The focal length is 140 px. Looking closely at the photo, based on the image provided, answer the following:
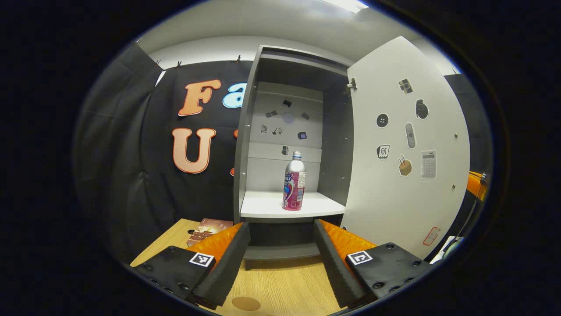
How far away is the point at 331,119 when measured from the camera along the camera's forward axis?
0.57 metres

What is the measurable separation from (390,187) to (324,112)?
530mm

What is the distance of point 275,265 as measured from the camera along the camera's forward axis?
43.4cm

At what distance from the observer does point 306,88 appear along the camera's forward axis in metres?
0.66

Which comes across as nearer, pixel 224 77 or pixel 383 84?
pixel 383 84

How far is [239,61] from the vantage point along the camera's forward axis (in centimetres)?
75.8

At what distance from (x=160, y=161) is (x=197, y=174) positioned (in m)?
0.31

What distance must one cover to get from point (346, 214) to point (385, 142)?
0.913ft

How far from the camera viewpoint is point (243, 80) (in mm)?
775

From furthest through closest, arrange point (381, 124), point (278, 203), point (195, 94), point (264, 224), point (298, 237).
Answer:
point (195, 94), point (264, 224), point (298, 237), point (278, 203), point (381, 124)

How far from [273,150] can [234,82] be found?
0.61 metres

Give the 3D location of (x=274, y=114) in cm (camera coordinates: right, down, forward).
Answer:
(-2.3, -24.7, 63.6)

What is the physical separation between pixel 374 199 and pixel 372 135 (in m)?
0.19

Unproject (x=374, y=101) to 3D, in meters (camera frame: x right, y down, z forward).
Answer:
(0.266, -0.187, 0.293)

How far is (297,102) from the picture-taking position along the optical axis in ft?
2.14

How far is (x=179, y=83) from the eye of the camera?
0.66 meters

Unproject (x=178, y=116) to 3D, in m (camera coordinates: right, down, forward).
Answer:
(-0.638, -0.316, 0.683)

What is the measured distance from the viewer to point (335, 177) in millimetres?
513

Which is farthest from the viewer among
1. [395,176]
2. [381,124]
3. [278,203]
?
[278,203]

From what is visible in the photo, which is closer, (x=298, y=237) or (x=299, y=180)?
(x=299, y=180)

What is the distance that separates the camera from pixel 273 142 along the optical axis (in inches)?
24.83

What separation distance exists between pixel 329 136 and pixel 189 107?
841 mm

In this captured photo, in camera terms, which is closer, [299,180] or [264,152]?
[299,180]
